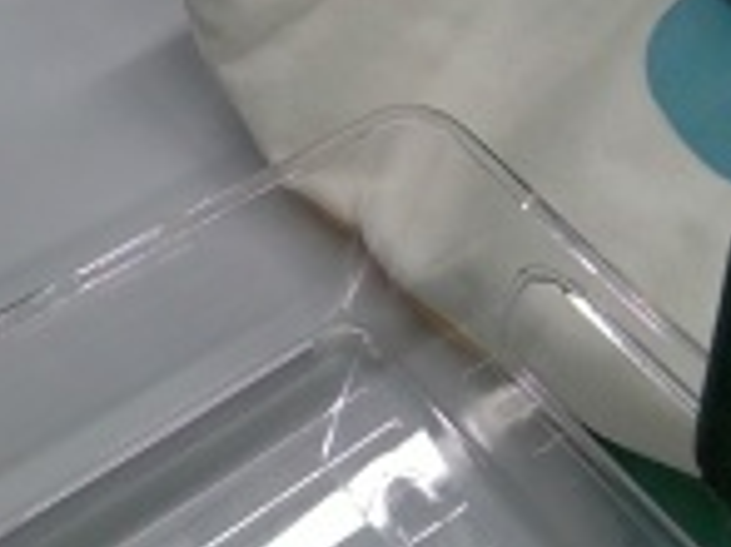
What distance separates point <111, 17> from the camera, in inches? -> approx. 12.2 inches
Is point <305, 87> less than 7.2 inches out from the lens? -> nope
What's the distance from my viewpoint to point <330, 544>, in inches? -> approx. 9.1 inches
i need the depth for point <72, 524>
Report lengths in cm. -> approx. 22.2 centimetres
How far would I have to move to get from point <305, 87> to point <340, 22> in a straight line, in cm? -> approx. 1.8 centimetres
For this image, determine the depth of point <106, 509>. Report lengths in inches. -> approx. 8.9 inches
